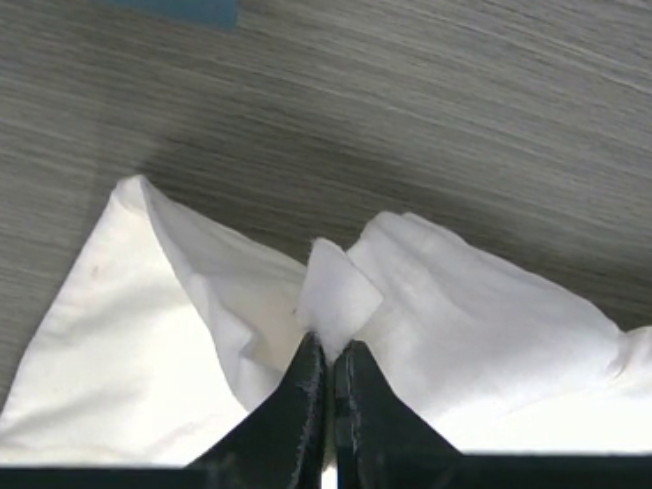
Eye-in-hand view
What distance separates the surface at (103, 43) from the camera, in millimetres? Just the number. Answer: 279
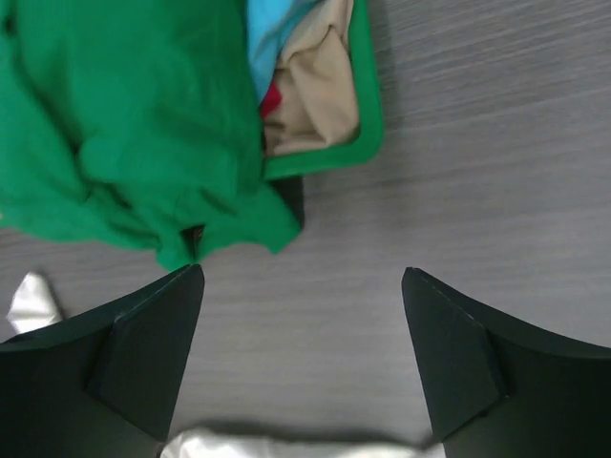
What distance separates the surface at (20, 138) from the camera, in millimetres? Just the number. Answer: 192
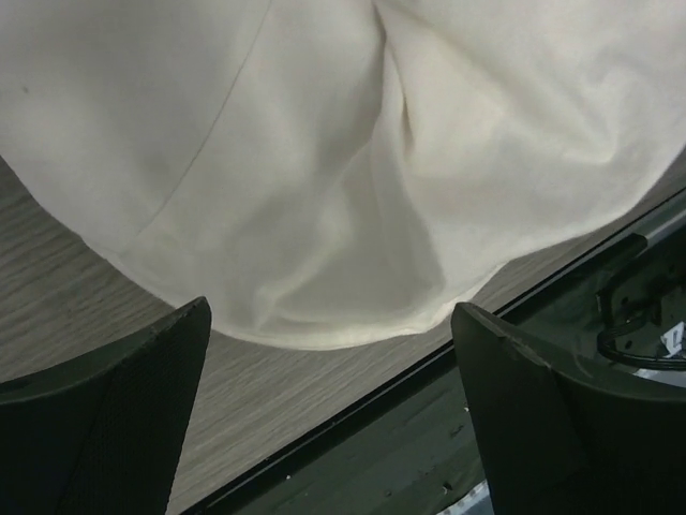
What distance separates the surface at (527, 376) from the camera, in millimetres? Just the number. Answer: 95
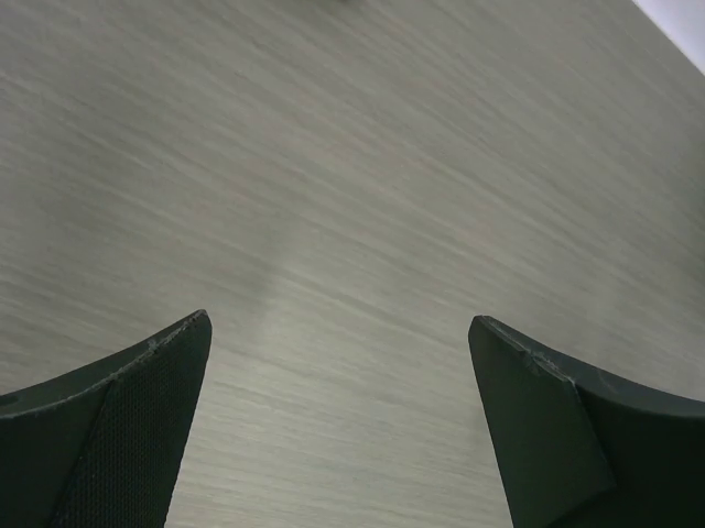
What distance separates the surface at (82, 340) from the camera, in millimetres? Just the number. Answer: 280
